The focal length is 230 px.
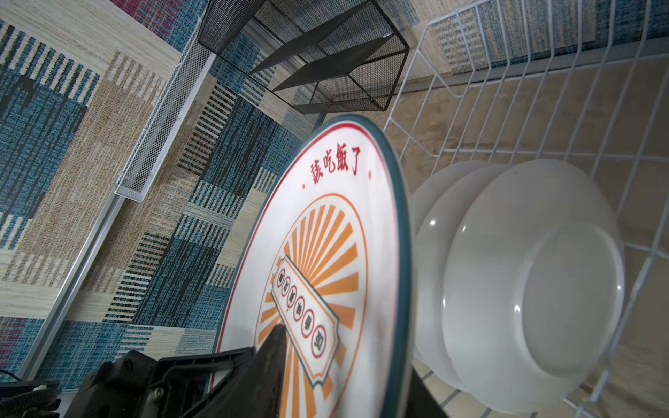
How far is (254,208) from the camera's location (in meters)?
0.78

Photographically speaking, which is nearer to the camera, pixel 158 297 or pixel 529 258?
pixel 529 258

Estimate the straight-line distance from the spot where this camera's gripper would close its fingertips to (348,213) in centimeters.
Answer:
5.1

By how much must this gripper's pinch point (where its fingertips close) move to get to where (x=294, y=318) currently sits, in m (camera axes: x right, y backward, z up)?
(-0.019, -0.032, -0.006)

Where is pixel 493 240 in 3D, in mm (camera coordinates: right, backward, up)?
(115, -165, -22)

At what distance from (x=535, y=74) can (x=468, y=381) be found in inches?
15.88

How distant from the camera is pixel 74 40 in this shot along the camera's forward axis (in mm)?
484

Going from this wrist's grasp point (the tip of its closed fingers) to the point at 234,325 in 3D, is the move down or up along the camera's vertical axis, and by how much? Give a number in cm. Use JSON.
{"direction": "down", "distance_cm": 4.5}

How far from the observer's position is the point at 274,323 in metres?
0.15

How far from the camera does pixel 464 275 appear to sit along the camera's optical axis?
0.17 metres

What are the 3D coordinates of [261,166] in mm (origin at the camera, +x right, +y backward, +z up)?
(-224, -763, 121)

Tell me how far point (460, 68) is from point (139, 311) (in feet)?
3.17

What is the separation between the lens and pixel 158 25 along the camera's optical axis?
552 mm

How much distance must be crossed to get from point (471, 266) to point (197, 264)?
0.76 meters

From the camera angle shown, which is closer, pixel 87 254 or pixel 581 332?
pixel 581 332

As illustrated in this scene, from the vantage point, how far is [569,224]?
0.557 feet

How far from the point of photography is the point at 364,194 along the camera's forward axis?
0.316 feet

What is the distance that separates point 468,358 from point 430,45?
0.48m

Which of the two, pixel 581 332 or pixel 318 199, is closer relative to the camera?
pixel 318 199

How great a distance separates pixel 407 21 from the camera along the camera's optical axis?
426mm

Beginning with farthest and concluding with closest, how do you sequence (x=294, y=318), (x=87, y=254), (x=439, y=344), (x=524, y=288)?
(x=87, y=254) → (x=439, y=344) → (x=524, y=288) → (x=294, y=318)

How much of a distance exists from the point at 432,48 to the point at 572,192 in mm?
378

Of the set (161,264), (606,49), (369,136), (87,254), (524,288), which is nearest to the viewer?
(369,136)

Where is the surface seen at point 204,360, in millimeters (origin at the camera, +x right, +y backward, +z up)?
(-90, -168, -103)

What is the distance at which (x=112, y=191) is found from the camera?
21.35 inches

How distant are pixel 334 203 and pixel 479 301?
12.7cm

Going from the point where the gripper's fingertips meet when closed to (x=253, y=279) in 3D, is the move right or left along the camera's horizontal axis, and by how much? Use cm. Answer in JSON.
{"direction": "left", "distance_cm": 6.7}
